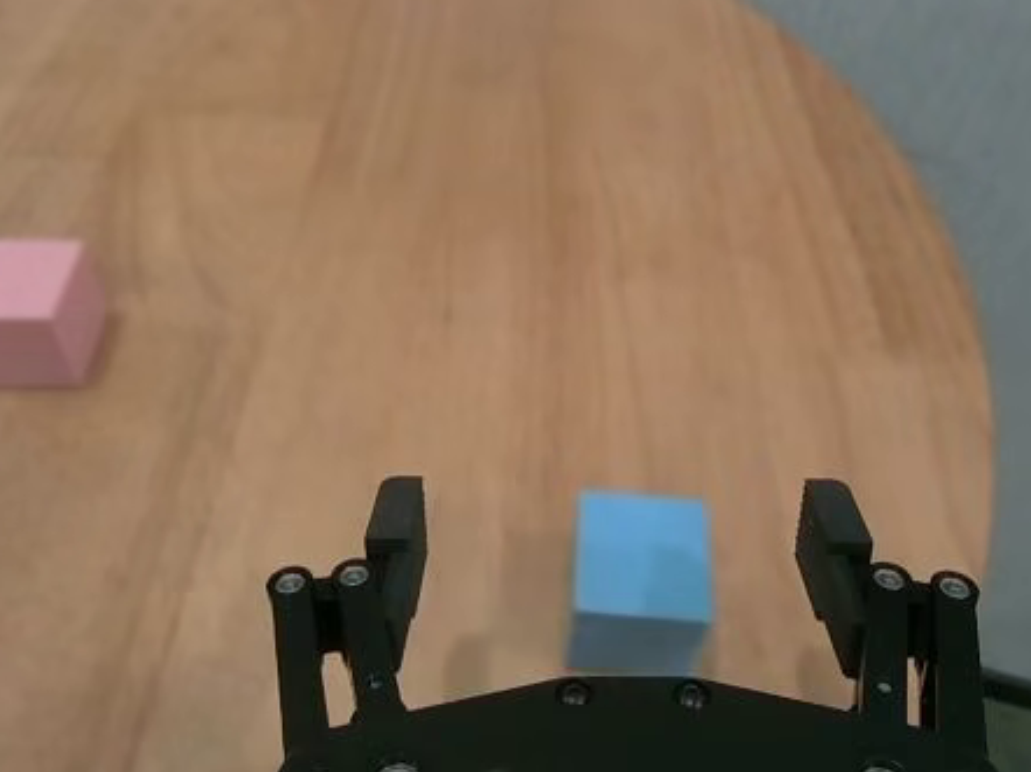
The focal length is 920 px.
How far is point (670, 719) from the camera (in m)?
0.108
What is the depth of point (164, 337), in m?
0.277
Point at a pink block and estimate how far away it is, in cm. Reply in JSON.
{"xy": [22, 313], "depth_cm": 24.0}
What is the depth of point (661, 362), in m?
0.282
